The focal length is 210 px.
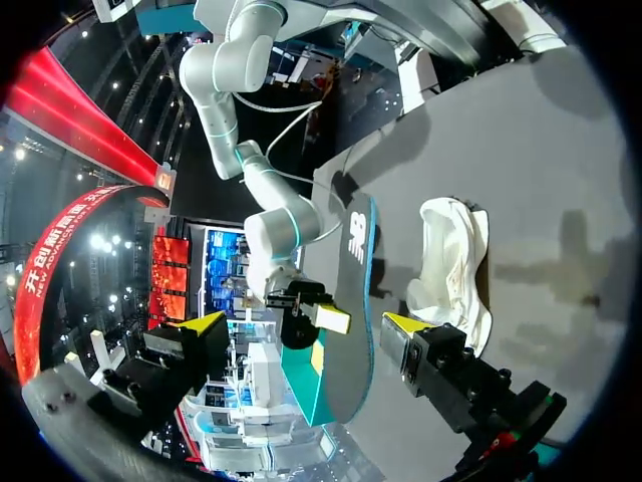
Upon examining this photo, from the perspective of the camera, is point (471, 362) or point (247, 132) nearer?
point (471, 362)

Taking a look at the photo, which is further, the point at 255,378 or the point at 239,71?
the point at 255,378

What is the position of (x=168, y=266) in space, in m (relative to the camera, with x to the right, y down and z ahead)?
(-4.456, 0.804, 5.364)

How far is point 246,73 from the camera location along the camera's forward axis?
300 millimetres

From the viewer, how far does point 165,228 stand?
5.53 meters

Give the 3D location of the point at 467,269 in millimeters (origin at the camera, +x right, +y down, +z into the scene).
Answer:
(201, 38, 222)

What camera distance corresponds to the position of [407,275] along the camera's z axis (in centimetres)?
43.2

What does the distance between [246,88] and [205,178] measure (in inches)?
79.51

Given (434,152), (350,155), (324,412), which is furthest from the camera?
(350,155)

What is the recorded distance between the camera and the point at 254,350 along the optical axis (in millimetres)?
4779

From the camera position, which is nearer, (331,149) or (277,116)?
(277,116)

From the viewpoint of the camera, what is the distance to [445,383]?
4.3 centimetres

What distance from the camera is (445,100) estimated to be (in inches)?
12.79

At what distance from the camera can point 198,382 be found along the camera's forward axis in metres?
0.06

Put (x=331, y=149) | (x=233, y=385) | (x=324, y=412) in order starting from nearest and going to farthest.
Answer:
(x=324, y=412), (x=331, y=149), (x=233, y=385)

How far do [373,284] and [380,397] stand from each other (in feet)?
1.02

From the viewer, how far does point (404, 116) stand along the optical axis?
46.0 cm

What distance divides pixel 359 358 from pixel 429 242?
0.21 meters

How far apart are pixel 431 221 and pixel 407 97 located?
2.505 ft

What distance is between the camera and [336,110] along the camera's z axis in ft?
8.91

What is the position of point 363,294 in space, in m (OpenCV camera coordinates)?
(0.047, 0.051, 0.193)

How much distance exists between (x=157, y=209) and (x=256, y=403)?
634.3 cm

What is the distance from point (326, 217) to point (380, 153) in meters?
0.38
